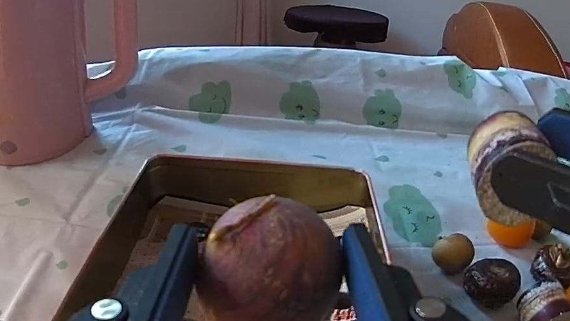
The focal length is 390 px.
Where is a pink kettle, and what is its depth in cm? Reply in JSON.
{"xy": [43, 48], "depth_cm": 30.3}
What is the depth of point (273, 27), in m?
2.529
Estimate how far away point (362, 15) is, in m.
2.136
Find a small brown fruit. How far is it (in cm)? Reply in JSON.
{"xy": [452, 252], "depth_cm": 22.2}
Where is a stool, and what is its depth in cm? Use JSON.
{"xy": [337, 24], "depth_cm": 199.6}
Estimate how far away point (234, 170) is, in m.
0.265
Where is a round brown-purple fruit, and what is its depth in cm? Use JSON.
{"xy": [268, 273], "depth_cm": 9.9}
